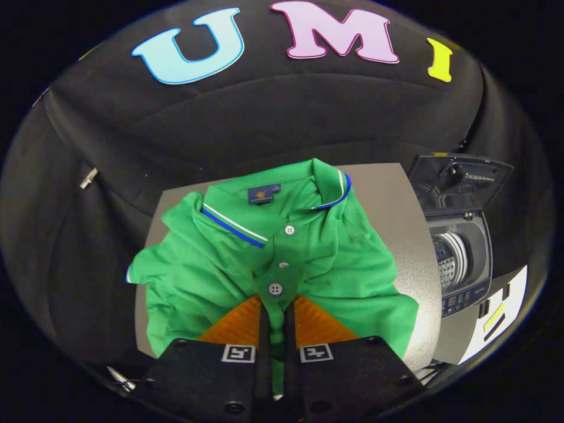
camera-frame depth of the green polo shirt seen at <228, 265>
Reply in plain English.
It's about 0.184 m away.
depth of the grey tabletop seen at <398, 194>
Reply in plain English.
It's about 0.243 m away.
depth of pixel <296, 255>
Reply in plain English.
It's about 0.178 m away.
